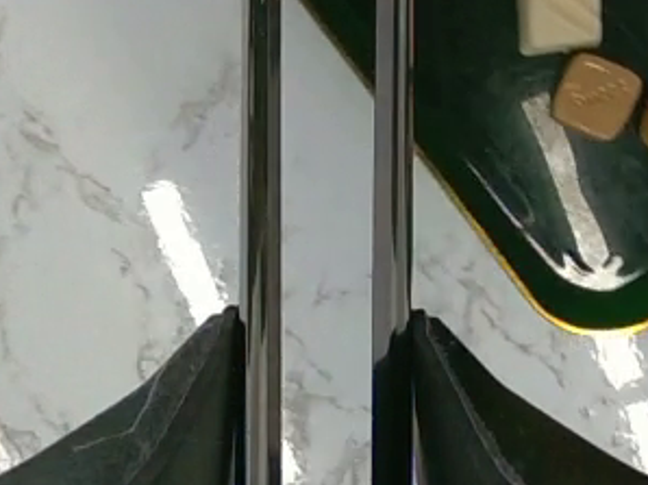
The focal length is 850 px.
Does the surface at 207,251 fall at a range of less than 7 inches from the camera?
no
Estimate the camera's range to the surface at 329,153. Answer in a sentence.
The surface at 329,153 is at a depth of 12.4 inches.
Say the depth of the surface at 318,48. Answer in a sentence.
Measured from the camera, the surface at 318,48 is 12.1 inches away.
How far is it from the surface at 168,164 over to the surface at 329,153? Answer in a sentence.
Going straight from the surface at 168,164 to the surface at 329,153 covers 2.5 inches.
